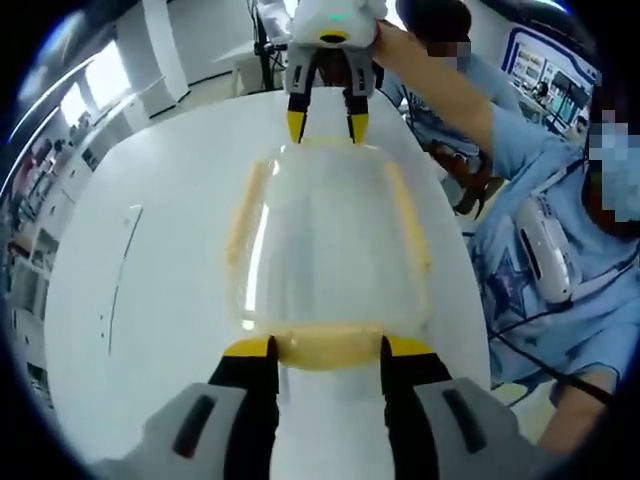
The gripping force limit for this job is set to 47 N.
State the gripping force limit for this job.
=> 47 N
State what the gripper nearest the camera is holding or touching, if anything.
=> It is touching the yellowish edge of a translucent, roughly rectangular object.
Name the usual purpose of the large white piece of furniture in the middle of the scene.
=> Supporting objects or work
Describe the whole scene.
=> A wide-angle view shows a white table in a bright indoor room, with a translucent, yellow-edged object on it between two black grippers with yellow tips. People in blue shirts are on the right, and one has an arm reaching toward the far gripper. Cluttered shelves or counters and bright windows are on the left.
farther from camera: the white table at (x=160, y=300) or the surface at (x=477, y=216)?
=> The surface at (x=477, y=216)
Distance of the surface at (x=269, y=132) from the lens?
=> 392 mm
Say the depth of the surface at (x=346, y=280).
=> 219 mm
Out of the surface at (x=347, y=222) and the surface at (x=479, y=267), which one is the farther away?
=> The surface at (x=479, y=267)
